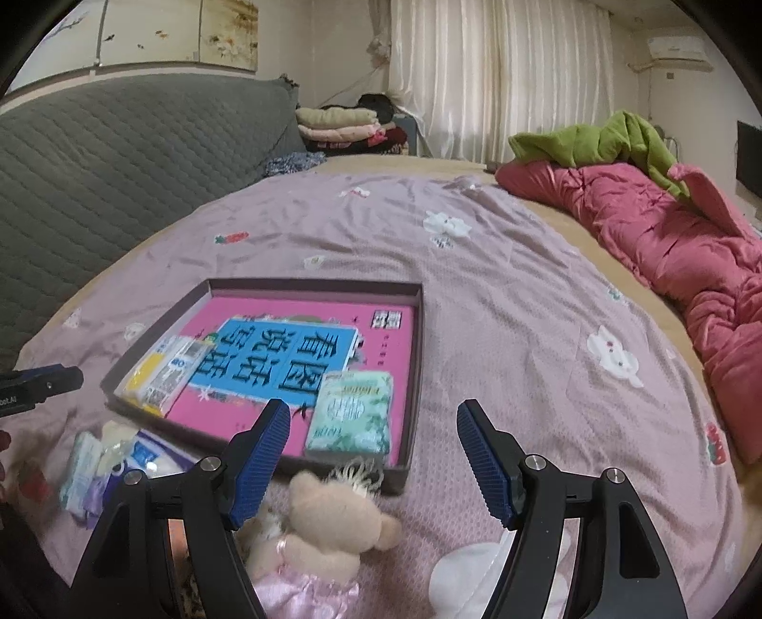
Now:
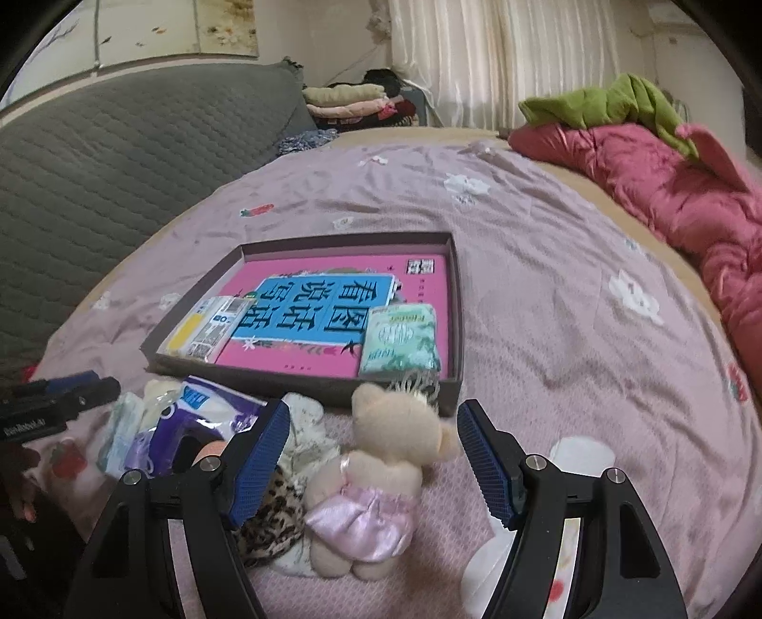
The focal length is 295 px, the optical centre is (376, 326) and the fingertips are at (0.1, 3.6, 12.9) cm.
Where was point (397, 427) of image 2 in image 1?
[333, 521]
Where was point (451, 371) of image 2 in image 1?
[401, 454]
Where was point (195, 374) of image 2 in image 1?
[147, 428]
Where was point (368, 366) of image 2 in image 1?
[313, 444]
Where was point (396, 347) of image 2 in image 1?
[344, 425]
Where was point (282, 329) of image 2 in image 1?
[237, 381]
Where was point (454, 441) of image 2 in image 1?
[394, 530]
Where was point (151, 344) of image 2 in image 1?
[110, 382]
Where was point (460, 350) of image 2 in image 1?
[413, 429]
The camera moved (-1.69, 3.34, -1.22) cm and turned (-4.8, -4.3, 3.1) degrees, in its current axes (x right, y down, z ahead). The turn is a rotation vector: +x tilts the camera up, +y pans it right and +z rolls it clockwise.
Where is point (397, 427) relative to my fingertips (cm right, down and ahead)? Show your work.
In image 1: (333, 521)
Lens distortion: too large to triangulate
Depth ~ 13.5 cm
Right of the camera ~ 1.0 cm
Down from the camera ~ 4.8 cm
From the fingertips = (right, down, depth) - fingertips = (1.0, 4.8, 13.5) - (0.1, 3.6, 12.9) = (0.9, 1.2, 0.6) cm
Would the fingertips close on that exact spot? maybe
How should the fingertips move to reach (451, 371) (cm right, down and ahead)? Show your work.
In image 1: (401, 454)
Lens distortion: too large to triangulate
Depth ~ 20.0 cm
Right of the camera ~ 5.3 cm
Down from the camera ~ 3.2 cm
From the fingertips = (right, down, depth) - fingertips = (5.3, 3.2, 20.0) - (0.1, 3.6, 12.9) = (5.2, -0.4, 7.1) cm
Would the fingertips close on that exact spot? no
